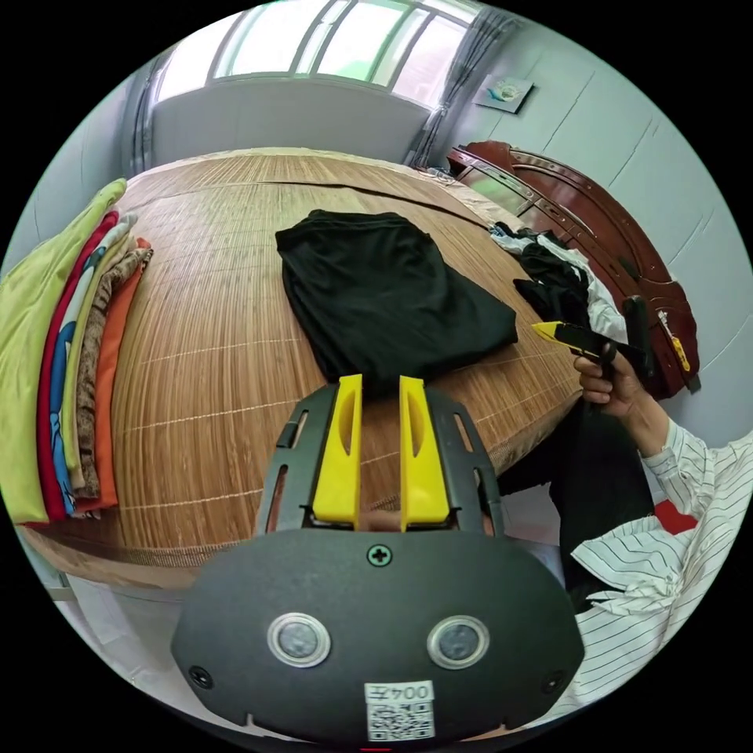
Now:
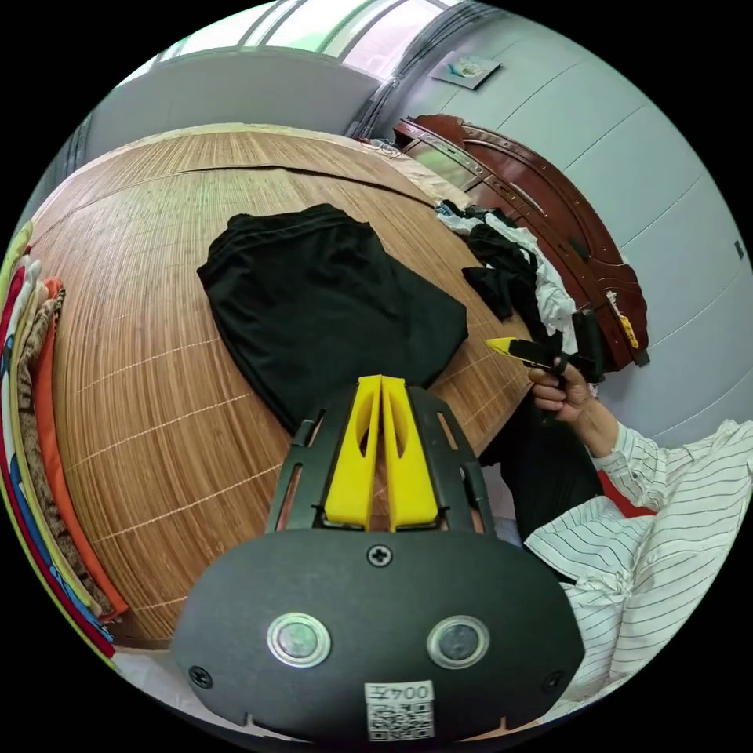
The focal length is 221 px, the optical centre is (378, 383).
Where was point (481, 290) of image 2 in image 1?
[532, 300]
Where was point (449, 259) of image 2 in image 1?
[501, 272]
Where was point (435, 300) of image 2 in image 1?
[485, 297]
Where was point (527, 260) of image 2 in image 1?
[578, 277]
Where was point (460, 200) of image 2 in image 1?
[513, 223]
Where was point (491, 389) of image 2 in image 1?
[539, 385]
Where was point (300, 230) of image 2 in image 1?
[367, 226]
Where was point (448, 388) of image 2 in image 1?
[495, 373]
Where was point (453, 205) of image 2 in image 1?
[506, 226]
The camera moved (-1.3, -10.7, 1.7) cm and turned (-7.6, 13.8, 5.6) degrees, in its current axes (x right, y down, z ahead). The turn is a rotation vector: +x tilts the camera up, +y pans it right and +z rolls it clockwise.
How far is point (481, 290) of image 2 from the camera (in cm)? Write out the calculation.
Match in image 1: (532, 300)
Lens distortion: too large to triangulate
Depth: about 71.1 cm
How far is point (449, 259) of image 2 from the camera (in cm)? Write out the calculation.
Match in image 1: (501, 272)
Lens distortion: too large to triangulate
Depth: about 74.9 cm
